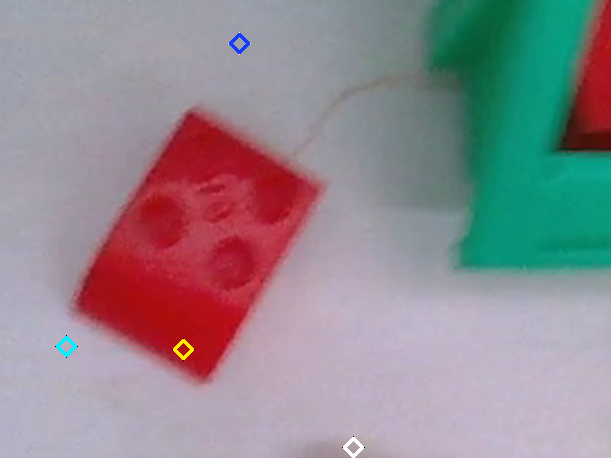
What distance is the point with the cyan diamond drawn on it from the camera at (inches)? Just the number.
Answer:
7.6
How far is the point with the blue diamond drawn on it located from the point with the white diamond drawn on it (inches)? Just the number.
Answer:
3.7
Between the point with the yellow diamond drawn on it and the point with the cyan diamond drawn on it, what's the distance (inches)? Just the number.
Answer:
1.0
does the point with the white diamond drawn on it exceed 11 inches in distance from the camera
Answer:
no
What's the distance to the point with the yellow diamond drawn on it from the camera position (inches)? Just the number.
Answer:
7.2
